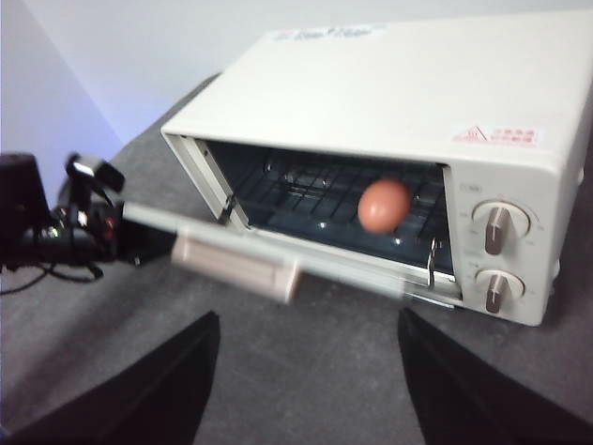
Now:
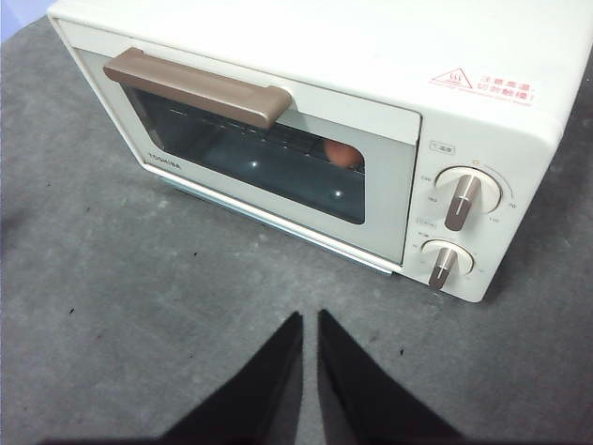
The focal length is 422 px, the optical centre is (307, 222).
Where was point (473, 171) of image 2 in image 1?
[500, 203]
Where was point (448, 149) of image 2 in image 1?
[476, 189]
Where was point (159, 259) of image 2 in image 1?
[248, 314]
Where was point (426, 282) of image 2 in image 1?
[485, 310]
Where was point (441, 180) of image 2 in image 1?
[476, 215]
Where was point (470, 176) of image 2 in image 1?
[498, 208]
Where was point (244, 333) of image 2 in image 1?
[326, 372]
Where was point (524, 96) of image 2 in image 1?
[530, 139]
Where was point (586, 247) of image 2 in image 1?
out of view
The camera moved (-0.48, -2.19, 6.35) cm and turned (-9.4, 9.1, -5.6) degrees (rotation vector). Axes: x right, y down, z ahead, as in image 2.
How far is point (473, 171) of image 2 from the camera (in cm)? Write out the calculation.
In image 1: (500, 203)
Lens distortion: small
With the camera's turn undone = (500, 203) rotated by (9.4, -9.1, 5.6) degrees = (431, 151)
Parallax in x = 431 - 473 = -42 px
Pixels from centre = 431 - 307 = 124 px
Depth = (focal length * move right - pixels from centre * move ahead) / parallax = (422 * (-0.48) - 124 * 6.35) / (-42) = (-202.56 - 787.4) / (-42) = -989.96 / (-42) = 23.6 cm
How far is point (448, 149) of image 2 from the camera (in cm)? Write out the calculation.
In image 1: (476, 189)
Lens distortion: small
With the camera's turn undone = (476, 189) rotated by (9.4, -9.1, 5.6) degrees = (411, 134)
Parallax in x = 411 - 448 = -37 px
Pixels from centre = 411 - 307 = 104 px
Depth = (focal length * move right - pixels from centre * move ahead) / parallax = (422 * (-0.48) - 104 * 6.35) / (-37) = (-202.56 - 660.4) / (-37) = -862.96 / (-37) = 23.3 cm
